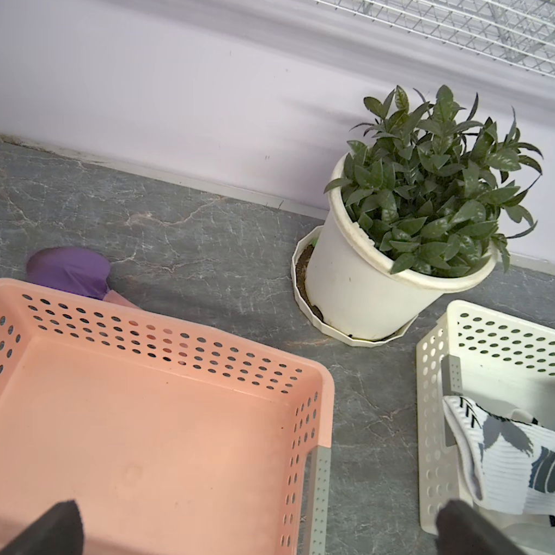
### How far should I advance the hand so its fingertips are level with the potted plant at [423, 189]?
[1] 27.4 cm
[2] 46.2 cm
1

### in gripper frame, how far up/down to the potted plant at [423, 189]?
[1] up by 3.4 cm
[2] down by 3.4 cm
1

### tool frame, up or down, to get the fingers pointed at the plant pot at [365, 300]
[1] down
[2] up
1

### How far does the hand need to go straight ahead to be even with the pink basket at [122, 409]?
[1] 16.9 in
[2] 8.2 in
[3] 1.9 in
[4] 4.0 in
2

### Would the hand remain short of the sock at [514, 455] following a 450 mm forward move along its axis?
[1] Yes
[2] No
2

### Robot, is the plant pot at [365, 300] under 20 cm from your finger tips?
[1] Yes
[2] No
2

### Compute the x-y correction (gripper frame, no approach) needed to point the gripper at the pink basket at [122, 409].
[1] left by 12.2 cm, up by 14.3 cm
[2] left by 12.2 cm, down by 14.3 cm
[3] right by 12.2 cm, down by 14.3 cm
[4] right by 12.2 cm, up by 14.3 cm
2

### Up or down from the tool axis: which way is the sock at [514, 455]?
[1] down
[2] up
1

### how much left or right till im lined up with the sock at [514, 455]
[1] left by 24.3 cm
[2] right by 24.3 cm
2

